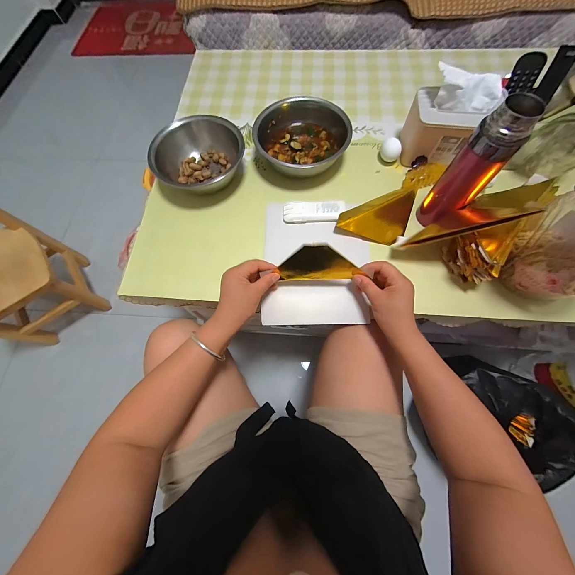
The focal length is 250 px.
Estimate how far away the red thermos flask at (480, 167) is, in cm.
39.1
